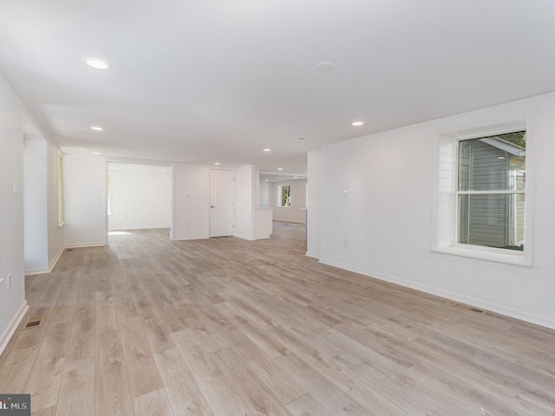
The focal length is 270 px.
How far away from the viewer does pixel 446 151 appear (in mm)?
3642

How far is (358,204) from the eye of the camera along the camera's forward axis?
4627 millimetres

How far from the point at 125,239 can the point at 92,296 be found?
5.03 meters

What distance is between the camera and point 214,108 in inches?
125

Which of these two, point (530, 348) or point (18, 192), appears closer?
point (530, 348)

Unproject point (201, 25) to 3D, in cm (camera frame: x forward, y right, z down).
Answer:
(168, -47, -113)

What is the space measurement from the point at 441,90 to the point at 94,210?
24.5ft

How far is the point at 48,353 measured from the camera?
2.11 metres

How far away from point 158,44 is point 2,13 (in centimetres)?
84

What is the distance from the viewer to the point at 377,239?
4.31 meters

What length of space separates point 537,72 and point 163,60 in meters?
3.05

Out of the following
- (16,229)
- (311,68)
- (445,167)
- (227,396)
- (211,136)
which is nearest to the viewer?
(227,396)

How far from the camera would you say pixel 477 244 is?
356 cm

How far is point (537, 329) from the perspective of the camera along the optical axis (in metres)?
2.64

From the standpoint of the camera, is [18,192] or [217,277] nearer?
[18,192]

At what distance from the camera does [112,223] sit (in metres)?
9.86

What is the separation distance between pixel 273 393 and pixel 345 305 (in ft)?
5.50

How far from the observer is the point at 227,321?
106 inches

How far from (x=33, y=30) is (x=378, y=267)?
4.54m

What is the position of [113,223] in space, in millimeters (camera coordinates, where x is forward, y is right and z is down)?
(9893, -5974, 551)

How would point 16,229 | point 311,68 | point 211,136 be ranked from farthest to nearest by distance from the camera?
1. point 211,136
2. point 16,229
3. point 311,68

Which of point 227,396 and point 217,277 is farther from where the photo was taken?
point 217,277

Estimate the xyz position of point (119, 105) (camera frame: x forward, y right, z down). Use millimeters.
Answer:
(3106, -1808, -1170)
